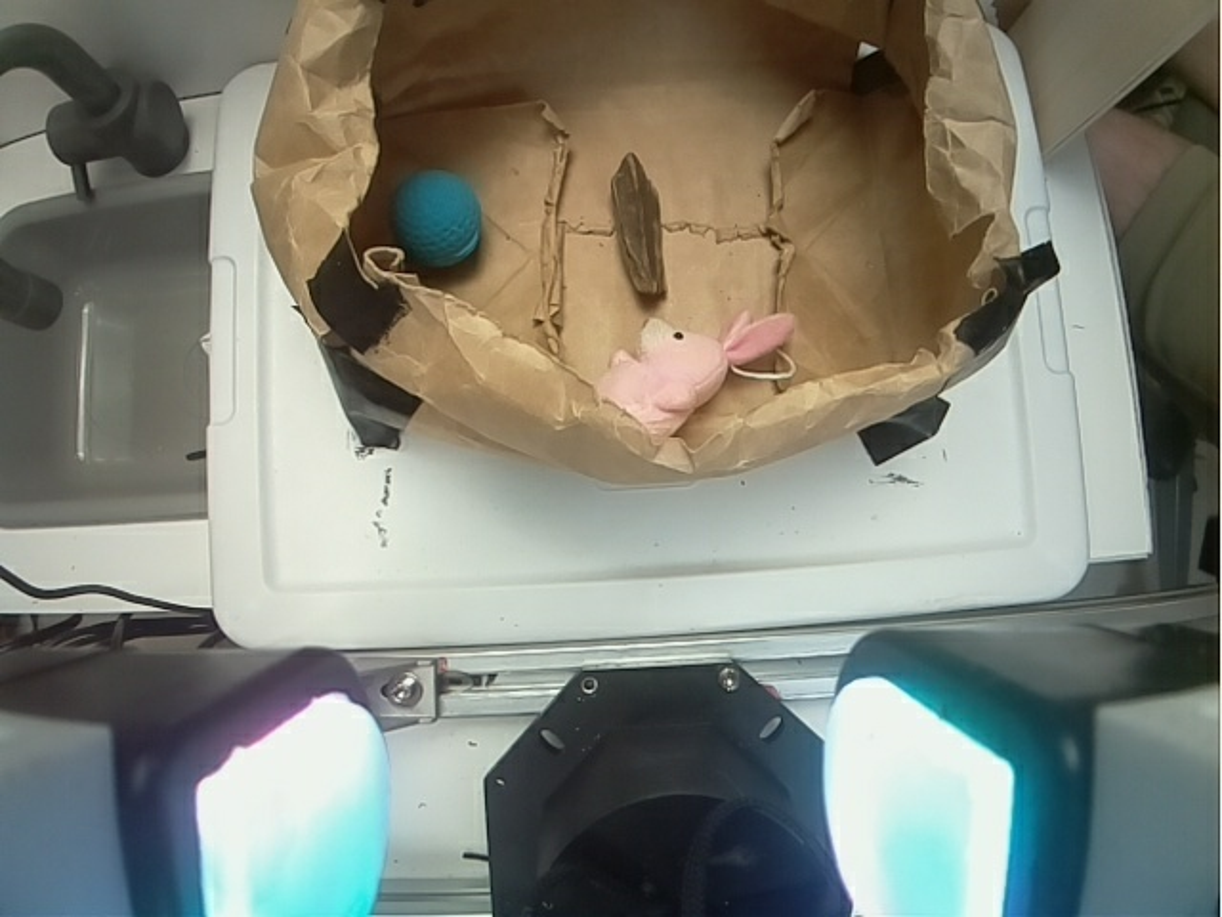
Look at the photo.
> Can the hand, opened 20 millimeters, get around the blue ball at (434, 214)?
No.
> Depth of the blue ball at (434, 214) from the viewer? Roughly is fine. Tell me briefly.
The blue ball at (434, 214) is at a depth of 0.26 meters.
